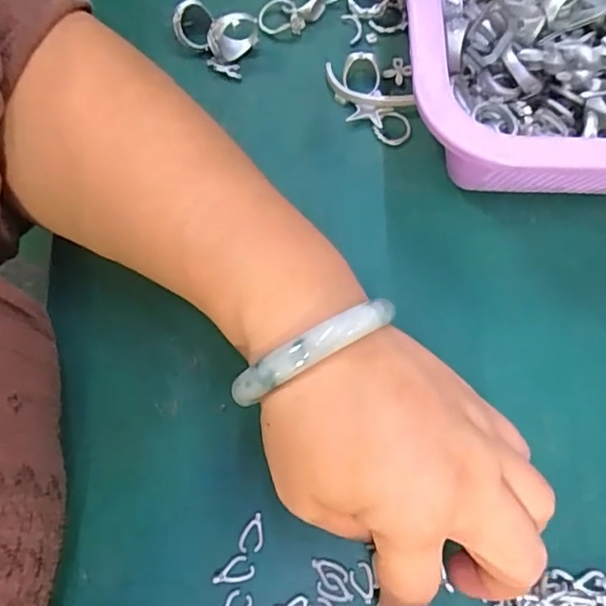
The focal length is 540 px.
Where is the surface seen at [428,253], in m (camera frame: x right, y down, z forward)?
(0.064, -0.025, 0.275)

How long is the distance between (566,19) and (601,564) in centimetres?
26.4

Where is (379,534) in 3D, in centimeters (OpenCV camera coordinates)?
(2.5, 7.4, 17.3)

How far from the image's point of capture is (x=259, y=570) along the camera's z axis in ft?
0.751

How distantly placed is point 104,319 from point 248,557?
0.422 ft

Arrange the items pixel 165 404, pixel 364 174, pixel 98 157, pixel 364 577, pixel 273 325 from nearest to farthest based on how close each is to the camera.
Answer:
pixel 273 325, pixel 98 157, pixel 364 577, pixel 165 404, pixel 364 174

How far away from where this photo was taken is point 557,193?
27.4cm

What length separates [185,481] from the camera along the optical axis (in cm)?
24.0

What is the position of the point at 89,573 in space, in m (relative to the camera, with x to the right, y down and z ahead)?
(-0.090, 0.114, 0.228)

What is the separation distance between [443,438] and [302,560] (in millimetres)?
96

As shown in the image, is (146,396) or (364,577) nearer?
(364,577)

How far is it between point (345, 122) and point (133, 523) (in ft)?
0.733

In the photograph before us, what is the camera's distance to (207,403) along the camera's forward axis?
24.9 cm

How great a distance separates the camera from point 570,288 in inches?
10.54

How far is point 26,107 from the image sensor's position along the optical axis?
20.4 centimetres

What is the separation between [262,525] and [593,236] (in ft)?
0.700

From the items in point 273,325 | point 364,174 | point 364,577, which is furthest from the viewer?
point 364,174

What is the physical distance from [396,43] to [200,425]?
0.235 metres

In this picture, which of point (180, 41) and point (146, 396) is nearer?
point (146, 396)

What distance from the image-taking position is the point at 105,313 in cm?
26.3

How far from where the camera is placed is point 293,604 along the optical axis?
0.225 m

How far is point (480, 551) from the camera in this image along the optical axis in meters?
0.181
